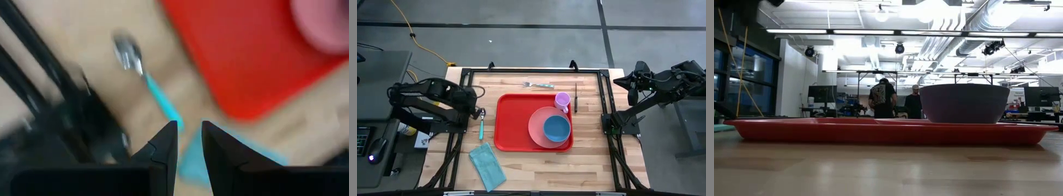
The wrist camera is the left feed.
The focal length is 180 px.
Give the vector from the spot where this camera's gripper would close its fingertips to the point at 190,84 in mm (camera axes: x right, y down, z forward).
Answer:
(19, -48, 221)

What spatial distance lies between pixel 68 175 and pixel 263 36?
0.38 m

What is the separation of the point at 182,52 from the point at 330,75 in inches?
13.20

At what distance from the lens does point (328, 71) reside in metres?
0.38

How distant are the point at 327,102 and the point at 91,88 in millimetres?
503

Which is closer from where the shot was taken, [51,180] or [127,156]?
[51,180]

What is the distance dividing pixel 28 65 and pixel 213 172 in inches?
12.42

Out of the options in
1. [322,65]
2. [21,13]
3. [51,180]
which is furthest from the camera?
[322,65]

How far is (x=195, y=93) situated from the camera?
336mm

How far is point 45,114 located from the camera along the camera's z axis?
0.28m

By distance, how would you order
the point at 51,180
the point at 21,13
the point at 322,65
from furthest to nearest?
the point at 322,65, the point at 21,13, the point at 51,180

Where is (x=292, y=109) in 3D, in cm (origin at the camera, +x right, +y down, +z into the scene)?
(26.0, 2.3, 38.9)

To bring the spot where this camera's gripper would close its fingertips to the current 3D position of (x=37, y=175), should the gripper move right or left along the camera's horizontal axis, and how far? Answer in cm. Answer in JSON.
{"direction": "left", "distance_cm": 3.8}

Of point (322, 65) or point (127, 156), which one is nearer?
point (127, 156)

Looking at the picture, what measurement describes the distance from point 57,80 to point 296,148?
51.3 cm

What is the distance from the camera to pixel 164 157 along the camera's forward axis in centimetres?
6.4

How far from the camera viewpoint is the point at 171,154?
76 millimetres

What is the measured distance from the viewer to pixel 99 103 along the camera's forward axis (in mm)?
292

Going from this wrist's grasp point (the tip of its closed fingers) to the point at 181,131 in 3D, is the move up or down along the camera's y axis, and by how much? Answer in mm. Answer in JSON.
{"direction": "down", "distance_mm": 44}

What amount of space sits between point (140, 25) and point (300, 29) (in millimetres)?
314

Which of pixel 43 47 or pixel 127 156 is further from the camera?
pixel 127 156

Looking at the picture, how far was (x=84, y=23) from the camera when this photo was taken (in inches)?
10.81

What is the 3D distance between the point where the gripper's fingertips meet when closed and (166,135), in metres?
0.03

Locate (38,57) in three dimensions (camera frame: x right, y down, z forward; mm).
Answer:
(-210, -65, 266)

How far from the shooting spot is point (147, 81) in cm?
31.1

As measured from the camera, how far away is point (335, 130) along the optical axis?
42.6 centimetres

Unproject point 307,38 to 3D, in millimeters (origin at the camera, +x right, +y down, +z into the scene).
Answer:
(269, -125, 356)
